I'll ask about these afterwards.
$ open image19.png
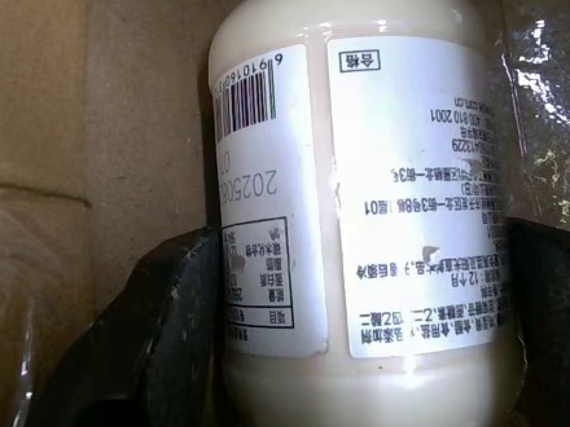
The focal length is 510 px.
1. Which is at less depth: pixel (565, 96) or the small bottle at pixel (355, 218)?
the small bottle at pixel (355, 218)
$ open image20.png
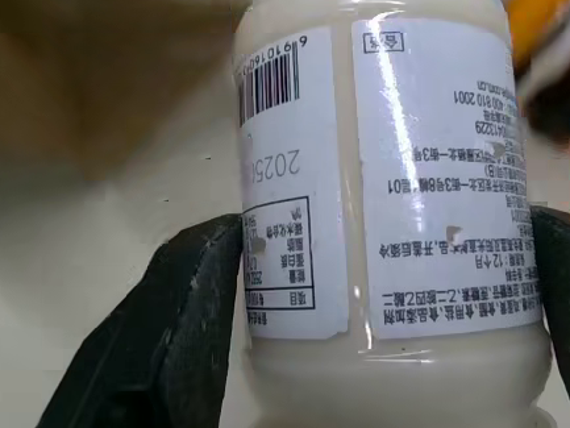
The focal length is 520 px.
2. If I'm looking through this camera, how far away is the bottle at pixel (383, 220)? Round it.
8 cm
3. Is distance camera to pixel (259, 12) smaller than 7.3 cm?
no
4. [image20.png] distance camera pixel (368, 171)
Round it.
8 cm
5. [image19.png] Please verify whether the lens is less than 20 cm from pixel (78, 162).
yes
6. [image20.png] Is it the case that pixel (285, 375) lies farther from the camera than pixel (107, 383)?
yes
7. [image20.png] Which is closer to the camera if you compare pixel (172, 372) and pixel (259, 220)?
pixel (172, 372)
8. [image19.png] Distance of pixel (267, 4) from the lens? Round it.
9 cm
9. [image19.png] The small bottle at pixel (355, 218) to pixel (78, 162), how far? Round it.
5 cm
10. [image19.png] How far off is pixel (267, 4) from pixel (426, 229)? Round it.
5 cm
